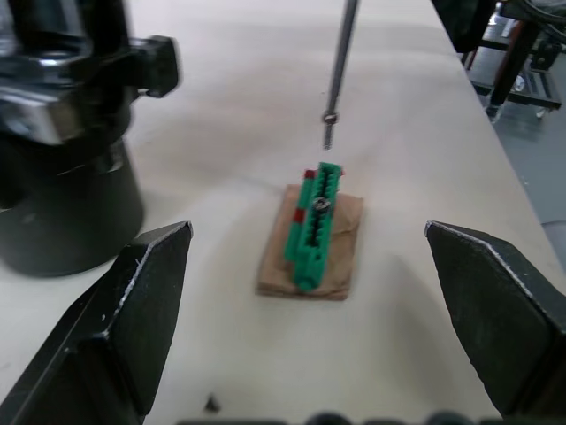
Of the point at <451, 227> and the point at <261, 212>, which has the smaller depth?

The point at <451, 227>.

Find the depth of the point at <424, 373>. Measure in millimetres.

Approximately 87 millimetres.

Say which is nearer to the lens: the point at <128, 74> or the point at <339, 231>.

The point at <128, 74>.

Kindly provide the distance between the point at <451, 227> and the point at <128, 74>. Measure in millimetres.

Approximately 85 millimetres.

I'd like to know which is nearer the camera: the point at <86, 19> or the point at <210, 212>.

The point at <86, 19>.

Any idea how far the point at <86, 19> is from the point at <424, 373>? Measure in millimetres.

Approximately 106 millimetres.

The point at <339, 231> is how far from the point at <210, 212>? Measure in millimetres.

Approximately 48 millimetres.

